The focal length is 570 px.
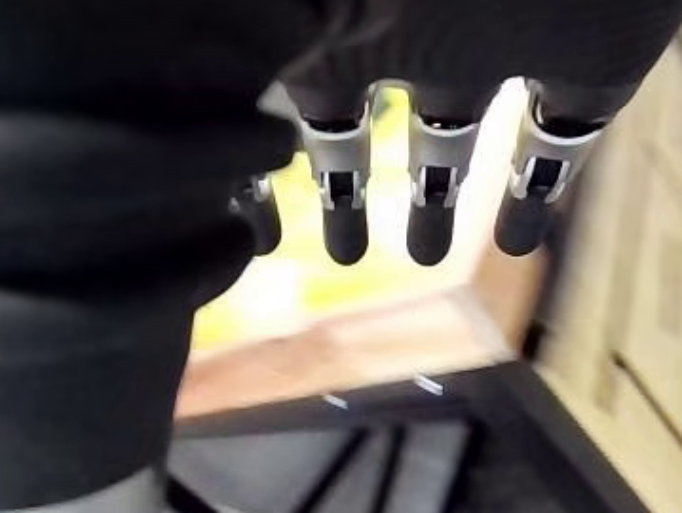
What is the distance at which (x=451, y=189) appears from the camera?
0.16 meters

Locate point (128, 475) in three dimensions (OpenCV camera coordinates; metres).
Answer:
(-0.026, 0.027, 0.066)

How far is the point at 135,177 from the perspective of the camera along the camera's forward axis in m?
0.05

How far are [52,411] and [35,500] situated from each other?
0.040 feet

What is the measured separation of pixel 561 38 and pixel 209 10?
0.175ft

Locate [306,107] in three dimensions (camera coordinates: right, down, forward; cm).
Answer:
(-0.7, -2.9, 11.9)

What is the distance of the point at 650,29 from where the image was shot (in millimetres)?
87

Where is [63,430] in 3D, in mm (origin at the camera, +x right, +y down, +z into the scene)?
(-29, 18, 58)

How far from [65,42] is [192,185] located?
0.051ft

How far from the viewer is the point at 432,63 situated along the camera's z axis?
0.09 m

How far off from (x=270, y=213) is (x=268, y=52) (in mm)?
98

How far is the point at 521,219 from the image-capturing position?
0.17m

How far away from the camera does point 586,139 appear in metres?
0.13

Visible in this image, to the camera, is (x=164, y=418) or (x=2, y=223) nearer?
(x=2, y=223)

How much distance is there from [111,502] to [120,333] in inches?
0.92

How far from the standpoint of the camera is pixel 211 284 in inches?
2.53

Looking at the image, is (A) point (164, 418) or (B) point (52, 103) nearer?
(B) point (52, 103)

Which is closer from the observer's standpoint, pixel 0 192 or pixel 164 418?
pixel 0 192

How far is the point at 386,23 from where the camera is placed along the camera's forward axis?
0.08 metres

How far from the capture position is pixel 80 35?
5.1 cm

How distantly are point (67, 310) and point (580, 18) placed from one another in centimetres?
7.5
